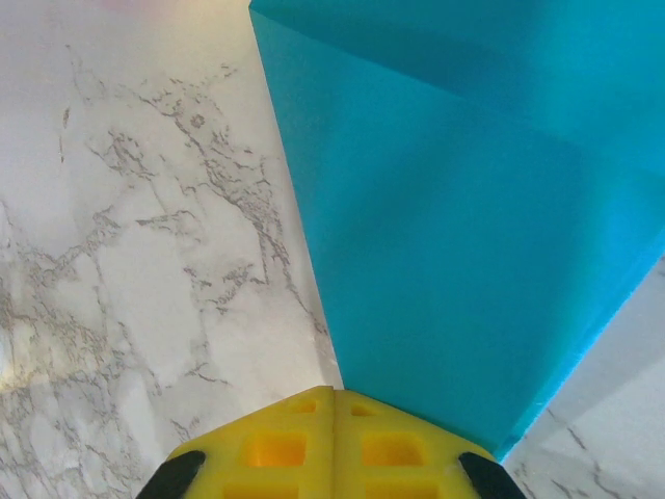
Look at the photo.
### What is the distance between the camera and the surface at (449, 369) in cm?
about 7.8 centimeters

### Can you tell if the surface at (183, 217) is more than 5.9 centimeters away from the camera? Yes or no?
yes

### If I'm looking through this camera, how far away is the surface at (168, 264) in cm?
about 12.7 centimeters

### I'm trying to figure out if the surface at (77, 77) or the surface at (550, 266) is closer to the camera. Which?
the surface at (550, 266)

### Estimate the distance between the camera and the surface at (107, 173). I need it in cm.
about 14.5 centimeters

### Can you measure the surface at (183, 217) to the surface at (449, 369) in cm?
about 8.8 centimeters

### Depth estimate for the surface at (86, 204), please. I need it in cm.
about 15.3 centimeters

